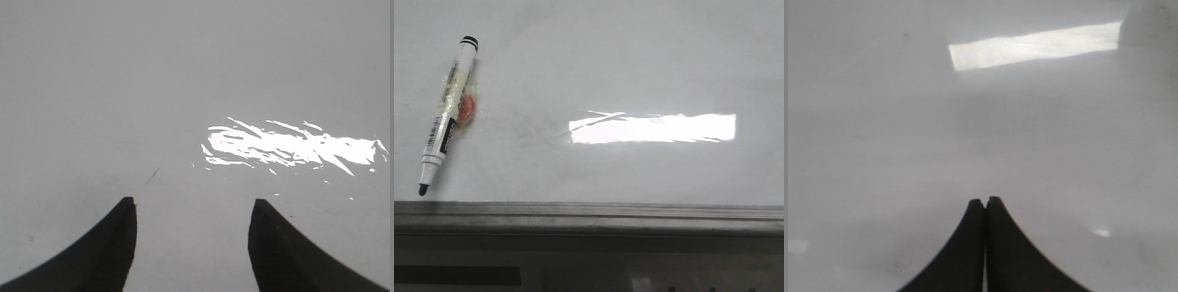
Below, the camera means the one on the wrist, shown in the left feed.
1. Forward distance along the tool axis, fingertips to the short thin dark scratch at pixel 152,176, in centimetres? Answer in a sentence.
In the pointing direction, the distance still to close between the jaws and the short thin dark scratch at pixel 152,176 is 10.5 cm.
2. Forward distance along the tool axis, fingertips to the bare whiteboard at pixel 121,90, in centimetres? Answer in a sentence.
In the pointing direction, the distance still to close between the jaws and the bare whiteboard at pixel 121,90 is 15.5 cm.
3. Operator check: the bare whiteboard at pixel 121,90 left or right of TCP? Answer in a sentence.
To bring the tool in line with the bare whiteboard at pixel 121,90, nudge it left.
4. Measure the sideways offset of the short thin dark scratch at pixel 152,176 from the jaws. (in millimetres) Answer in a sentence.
In the left-right direction, the short thin dark scratch at pixel 152,176 is displaced from the claw by 31 mm to the left.
